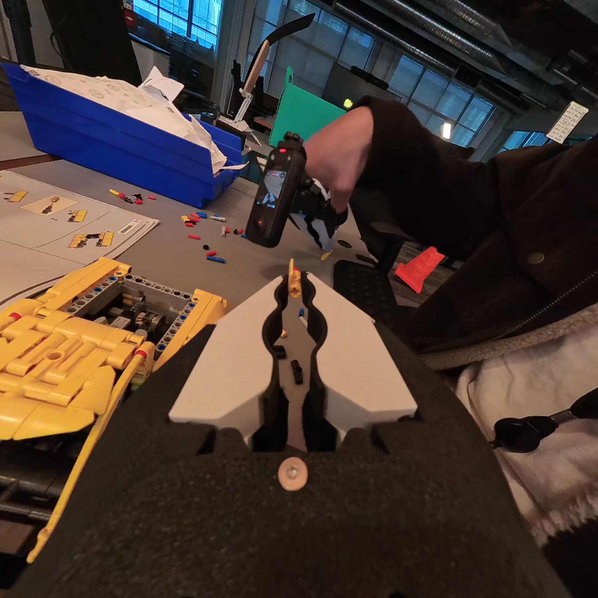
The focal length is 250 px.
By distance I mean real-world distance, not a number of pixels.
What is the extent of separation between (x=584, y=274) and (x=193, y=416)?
1.146ft

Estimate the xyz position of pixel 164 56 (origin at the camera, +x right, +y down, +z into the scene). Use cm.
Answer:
(-210.4, -378.8, 392.0)

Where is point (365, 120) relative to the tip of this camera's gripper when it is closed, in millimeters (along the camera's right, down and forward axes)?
(79, -199, 147)

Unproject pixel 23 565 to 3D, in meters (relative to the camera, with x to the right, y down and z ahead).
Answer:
(-0.107, 0.103, 0.097)

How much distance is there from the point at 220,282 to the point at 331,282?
18.6 cm

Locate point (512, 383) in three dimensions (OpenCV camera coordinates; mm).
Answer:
(227, 90, 267)

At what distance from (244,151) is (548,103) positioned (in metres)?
6.572

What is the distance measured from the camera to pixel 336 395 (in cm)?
6.9

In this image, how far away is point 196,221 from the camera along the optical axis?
40.3cm

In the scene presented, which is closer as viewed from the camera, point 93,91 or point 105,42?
point 93,91

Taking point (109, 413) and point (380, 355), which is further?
point (109, 413)

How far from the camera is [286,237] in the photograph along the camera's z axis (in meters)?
0.490

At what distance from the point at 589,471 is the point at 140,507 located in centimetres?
29.5

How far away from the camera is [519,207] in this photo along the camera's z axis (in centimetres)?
32.6

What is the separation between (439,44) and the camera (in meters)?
4.520

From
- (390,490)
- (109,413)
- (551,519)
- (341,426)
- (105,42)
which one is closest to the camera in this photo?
(390,490)

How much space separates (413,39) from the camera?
495.9 centimetres

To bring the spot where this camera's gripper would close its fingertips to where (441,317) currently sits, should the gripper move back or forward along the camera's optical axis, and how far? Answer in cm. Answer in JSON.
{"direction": "forward", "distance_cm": 21.2}

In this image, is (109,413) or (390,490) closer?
(390,490)

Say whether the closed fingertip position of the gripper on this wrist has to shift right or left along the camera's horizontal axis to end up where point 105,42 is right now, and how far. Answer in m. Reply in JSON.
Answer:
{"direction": "left", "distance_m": 0.768}

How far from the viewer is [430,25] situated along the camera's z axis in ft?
13.817

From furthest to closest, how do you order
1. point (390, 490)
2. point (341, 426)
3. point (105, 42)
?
point (105, 42), point (341, 426), point (390, 490)

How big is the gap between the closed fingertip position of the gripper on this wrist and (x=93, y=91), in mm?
522

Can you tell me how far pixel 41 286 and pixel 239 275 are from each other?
0.187 m

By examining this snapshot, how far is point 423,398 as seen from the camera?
68 millimetres

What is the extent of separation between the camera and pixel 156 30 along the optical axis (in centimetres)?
447.6

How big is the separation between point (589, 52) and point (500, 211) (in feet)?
19.117
